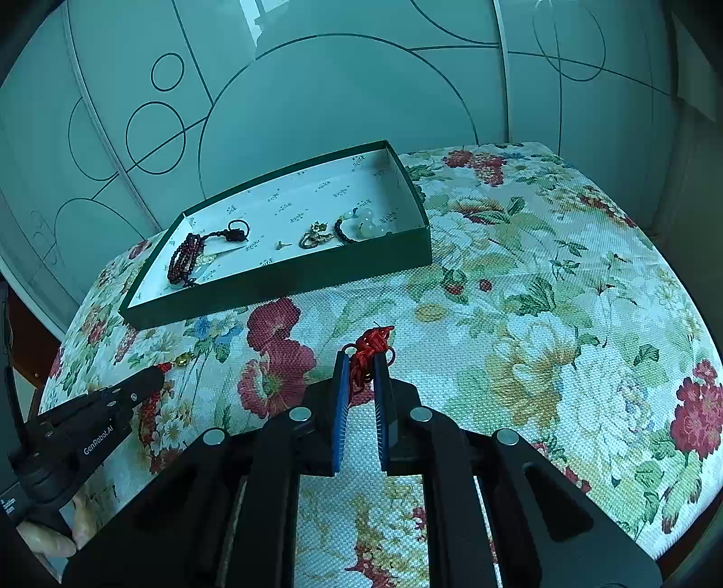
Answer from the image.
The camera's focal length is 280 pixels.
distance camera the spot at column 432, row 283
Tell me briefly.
I'd say 0.194 metres.
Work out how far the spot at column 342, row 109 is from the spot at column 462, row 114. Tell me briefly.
Around 0.191 metres.
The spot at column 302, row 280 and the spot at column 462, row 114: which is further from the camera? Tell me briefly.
The spot at column 462, row 114, by depth.
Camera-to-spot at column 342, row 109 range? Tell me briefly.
0.356 metres from the camera.
